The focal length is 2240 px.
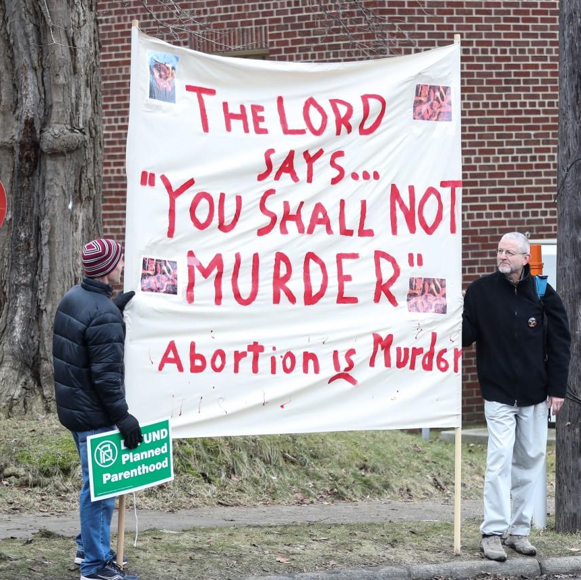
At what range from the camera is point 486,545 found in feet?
48.2

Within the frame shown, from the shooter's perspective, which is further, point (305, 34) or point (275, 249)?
point (305, 34)

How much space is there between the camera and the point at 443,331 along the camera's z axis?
14898mm

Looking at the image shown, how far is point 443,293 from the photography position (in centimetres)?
1488

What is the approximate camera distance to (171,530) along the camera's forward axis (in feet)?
52.8

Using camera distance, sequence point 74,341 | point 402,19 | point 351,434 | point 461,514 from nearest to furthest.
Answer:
point 74,341
point 461,514
point 351,434
point 402,19

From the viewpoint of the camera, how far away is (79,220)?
68.6ft

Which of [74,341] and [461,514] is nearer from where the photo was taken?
[74,341]

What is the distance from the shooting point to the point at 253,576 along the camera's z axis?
1357 centimetres

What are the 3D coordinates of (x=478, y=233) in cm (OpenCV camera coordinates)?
(245, -74, 2928)

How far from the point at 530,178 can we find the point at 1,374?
10723mm

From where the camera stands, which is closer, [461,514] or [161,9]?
[461,514]

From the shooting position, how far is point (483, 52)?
1152 inches

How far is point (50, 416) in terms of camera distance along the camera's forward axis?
20.6 meters

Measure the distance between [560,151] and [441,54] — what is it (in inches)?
61.1

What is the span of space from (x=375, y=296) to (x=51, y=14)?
6.94m

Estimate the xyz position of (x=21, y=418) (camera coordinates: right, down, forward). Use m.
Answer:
(-2.45, 1.17, 20.45)

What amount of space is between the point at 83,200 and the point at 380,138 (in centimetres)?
675

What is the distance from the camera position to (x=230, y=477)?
2009 cm

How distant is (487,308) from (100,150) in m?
7.22

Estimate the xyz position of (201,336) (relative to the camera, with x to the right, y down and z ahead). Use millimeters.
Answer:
(-554, 289, 13925)

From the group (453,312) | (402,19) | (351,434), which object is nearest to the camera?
(453,312)

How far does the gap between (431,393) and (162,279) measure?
7.25 ft
